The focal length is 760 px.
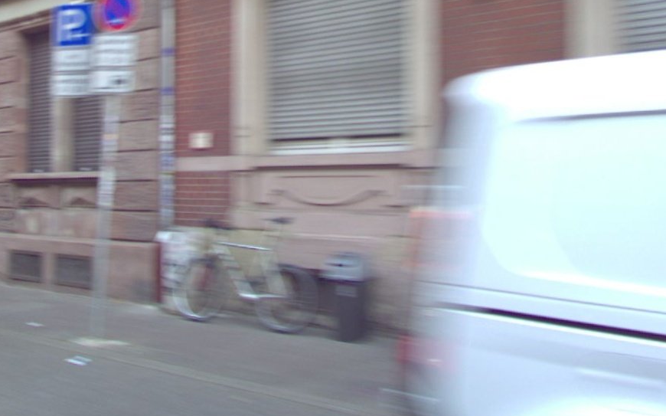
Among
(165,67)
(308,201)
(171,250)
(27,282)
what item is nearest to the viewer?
(308,201)

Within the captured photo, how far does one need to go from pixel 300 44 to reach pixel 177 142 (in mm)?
1886

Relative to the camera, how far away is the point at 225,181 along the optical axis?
821 centimetres

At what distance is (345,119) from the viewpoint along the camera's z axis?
298 inches

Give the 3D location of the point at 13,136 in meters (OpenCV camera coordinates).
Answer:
(-4.48, -0.97, 10.25)

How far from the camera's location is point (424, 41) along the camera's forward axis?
6.83m

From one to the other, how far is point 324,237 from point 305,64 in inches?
69.3

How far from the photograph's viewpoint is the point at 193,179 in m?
8.45

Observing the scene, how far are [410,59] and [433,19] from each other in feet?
1.26

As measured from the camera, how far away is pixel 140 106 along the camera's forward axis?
869 cm

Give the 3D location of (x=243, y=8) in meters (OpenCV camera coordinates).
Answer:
(-0.94, -2.06, 7.97)

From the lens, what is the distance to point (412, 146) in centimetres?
699

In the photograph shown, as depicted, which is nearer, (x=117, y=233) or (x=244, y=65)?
(x=244, y=65)

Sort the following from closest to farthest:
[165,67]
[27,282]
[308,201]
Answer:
[308,201], [165,67], [27,282]

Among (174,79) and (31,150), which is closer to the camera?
(174,79)

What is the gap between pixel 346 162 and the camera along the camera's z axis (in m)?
7.30

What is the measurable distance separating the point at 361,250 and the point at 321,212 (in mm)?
608

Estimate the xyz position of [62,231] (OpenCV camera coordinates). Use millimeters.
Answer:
(-3521, 306, 9631)

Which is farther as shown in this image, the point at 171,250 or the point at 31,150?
the point at 31,150

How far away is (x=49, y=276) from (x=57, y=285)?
228mm

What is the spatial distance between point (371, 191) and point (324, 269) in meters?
0.87

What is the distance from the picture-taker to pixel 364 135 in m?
7.54

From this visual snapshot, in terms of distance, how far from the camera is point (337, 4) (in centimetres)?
763
